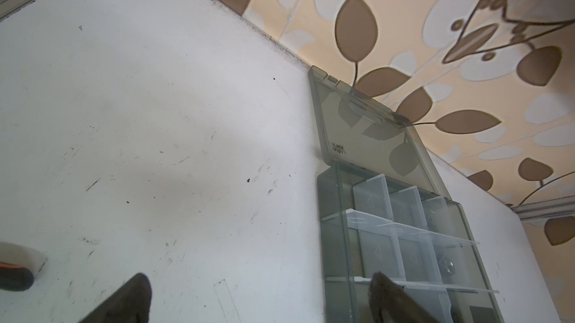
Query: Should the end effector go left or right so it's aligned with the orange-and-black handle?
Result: Confirmed: left.
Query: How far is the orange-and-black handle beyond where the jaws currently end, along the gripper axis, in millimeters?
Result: Roughly 35 millimetres ahead of the tips.
